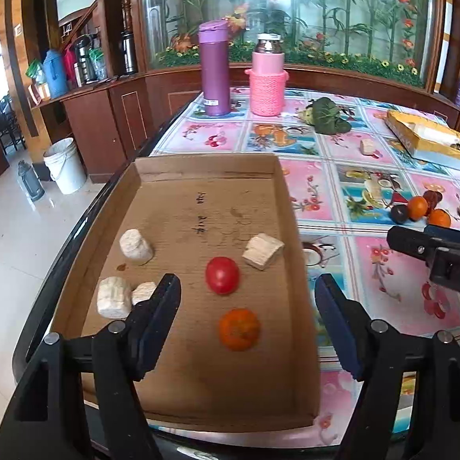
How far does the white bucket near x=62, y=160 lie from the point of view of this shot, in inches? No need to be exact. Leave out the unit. 54
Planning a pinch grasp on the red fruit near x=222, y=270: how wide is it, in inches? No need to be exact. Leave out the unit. 1
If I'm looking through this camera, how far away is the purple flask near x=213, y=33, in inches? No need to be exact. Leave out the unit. 15
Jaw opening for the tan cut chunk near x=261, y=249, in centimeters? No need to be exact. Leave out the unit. 3
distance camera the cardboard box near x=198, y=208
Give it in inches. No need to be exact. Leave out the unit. 11
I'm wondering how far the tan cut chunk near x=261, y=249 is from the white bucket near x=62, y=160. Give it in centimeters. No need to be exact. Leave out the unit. 184
